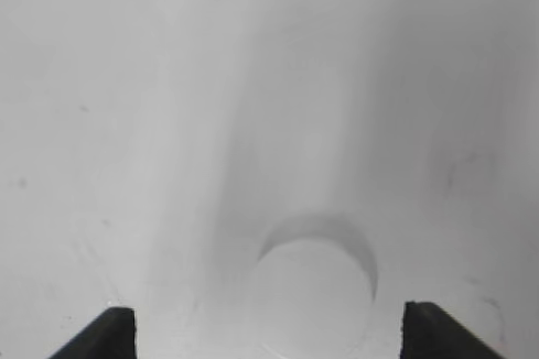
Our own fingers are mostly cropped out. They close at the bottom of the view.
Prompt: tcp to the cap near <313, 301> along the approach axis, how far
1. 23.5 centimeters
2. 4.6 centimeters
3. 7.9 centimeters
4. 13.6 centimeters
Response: 2

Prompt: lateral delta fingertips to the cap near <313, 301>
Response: right by 1.5 centimeters

